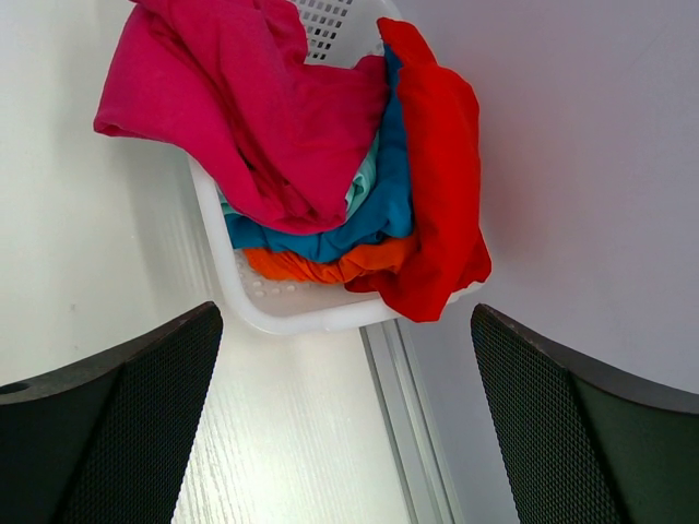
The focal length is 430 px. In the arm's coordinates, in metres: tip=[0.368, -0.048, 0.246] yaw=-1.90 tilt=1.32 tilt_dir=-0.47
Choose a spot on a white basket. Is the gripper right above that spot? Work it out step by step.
White basket: pixel (341, 26)
Spot straight below the gripper: (202, 386)
Gap right in the image ≈ 0.083 m
Gap up in the image ≈ 0.386 m
Image right, in the arm's axes = (cos(yaw), sin(yaw)) = (cos(-1.90), sin(-1.90)) = (-0.323, -0.946)
Image up, in the arm's axes = (-sin(yaw), cos(yaw)) = (0.946, -0.323)
Move = gap right * image right + gap up * image up = 0.083 * (-0.323, -0.946) + 0.386 * (0.946, -0.323) = (0.338, -0.203) m
Target = tip + move = (0.368, -0.048) + (0.338, -0.203) = (0.706, -0.251) m
Length of the move = sqrt(0.338^2 + (-0.203)^2) = 0.394 m
Lined up (within 0.02 m)? 0.394 >= 0.02, so no
